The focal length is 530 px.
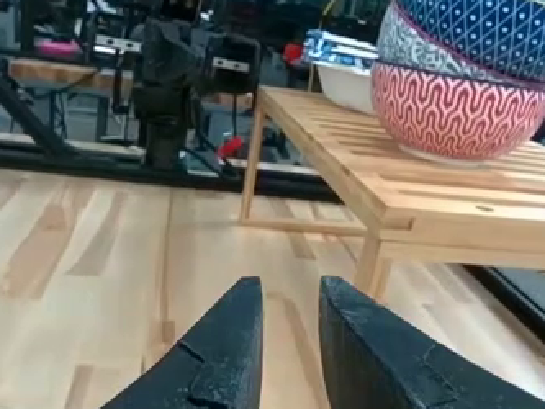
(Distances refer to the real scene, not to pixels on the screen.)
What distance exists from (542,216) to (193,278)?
31.5cm

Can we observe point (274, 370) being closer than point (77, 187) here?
Yes

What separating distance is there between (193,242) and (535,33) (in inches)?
15.12

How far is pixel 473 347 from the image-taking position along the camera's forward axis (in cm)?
46.7

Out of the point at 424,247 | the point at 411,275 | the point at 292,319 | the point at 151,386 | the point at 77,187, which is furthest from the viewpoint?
the point at 77,187

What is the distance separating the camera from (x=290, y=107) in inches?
18.83

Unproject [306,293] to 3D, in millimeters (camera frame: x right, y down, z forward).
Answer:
(32, 85, 510)

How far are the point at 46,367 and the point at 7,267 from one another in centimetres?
15.0

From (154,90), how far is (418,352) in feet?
2.181

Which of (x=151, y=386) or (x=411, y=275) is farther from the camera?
(x=411, y=275)

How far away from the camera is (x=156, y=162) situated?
0.745 meters

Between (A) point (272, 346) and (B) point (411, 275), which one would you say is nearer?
(A) point (272, 346)

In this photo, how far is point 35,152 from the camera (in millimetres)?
747

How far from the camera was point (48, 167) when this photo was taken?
0.719 meters

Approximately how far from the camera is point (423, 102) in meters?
0.328

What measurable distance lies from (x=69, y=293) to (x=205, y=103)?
38.1cm

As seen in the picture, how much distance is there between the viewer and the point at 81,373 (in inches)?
13.80

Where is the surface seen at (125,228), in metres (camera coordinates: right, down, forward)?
(-0.163, 0.026, 0.584)

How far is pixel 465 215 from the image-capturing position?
0.257 metres

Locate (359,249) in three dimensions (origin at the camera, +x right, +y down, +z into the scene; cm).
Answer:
(10.1, 5.3, 63.1)

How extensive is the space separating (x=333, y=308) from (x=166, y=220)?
0.549 meters

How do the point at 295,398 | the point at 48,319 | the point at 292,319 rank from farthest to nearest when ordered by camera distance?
the point at 292,319
the point at 48,319
the point at 295,398

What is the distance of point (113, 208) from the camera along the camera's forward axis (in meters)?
0.629
